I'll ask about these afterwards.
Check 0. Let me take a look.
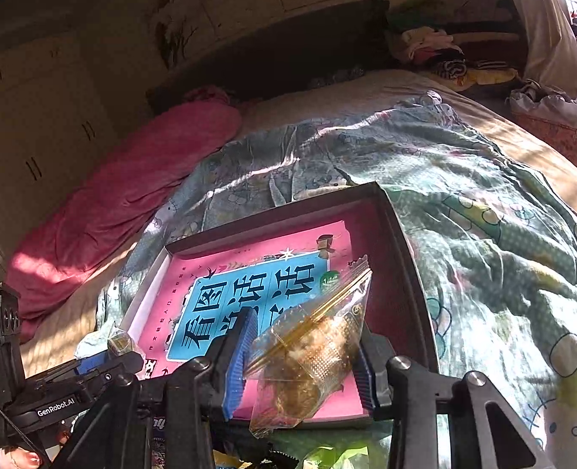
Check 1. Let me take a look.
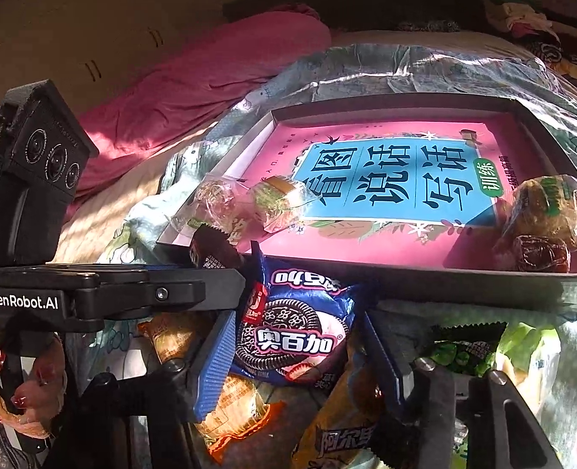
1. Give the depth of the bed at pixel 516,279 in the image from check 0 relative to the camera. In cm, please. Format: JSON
{"result_cm": 14.0}
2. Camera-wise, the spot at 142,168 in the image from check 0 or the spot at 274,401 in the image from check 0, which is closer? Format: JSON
{"result": "spot at 274,401 in the image from check 0"}
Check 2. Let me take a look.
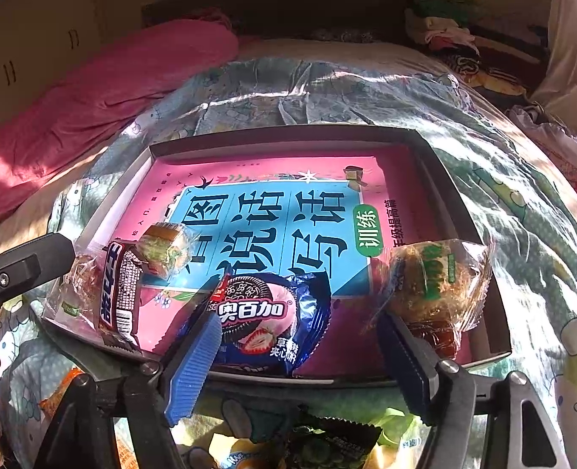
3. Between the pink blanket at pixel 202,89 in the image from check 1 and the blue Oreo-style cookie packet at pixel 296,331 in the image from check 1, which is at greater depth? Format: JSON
{"result": "pink blanket"}
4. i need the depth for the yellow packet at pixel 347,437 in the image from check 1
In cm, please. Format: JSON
{"result_cm": 7.8}
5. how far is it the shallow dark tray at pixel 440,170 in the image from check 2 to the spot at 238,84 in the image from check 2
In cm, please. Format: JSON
{"result_cm": 45.9}
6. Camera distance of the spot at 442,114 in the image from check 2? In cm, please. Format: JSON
{"result_cm": 38.0}
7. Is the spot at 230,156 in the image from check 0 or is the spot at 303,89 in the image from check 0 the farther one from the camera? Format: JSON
{"result": "spot at 303,89 in the image from check 0"}
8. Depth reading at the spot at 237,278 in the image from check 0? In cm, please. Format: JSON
{"result_cm": 27.7}
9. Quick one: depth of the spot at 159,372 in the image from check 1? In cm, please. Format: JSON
{"result_cm": 7.1}
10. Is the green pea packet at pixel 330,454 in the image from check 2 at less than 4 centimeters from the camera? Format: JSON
{"result": false}
